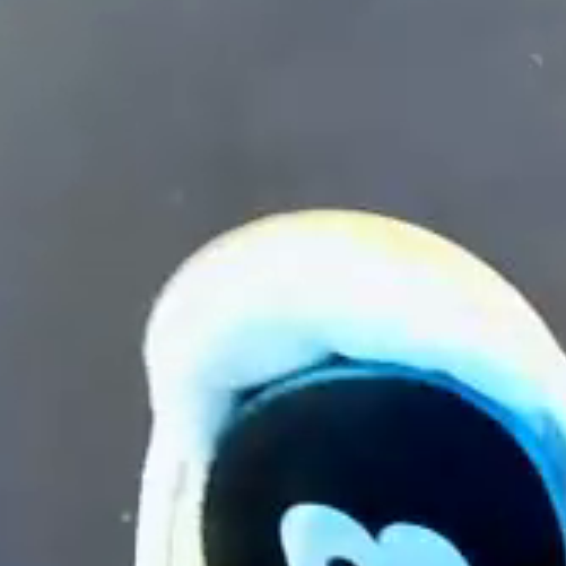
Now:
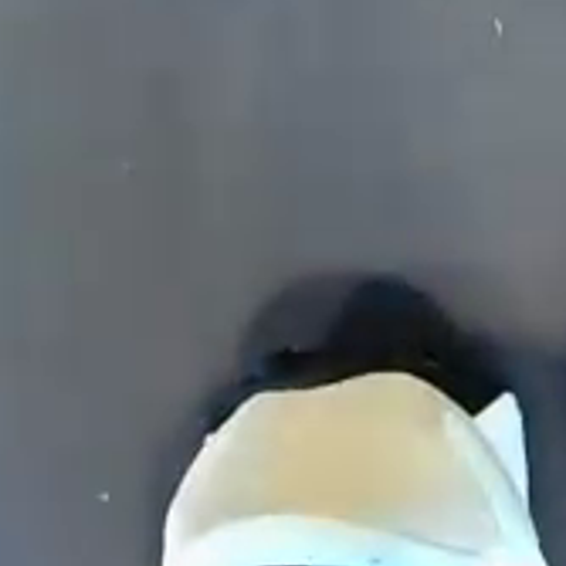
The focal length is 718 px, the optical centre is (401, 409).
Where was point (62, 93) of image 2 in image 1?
[124, 147]
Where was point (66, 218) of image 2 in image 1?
[116, 257]
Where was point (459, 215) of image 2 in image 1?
[507, 242]
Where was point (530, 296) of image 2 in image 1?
out of view
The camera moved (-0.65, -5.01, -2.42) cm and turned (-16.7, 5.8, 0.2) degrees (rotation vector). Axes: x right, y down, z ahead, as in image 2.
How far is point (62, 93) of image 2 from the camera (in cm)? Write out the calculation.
Match in image 1: (124, 147)
Lens distortion: too large to triangulate
Estimated depth ~ 21.9 cm
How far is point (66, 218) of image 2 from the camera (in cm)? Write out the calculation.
Match in image 1: (116, 257)
Lens distortion: too large to triangulate
Estimated depth ~ 22.0 cm
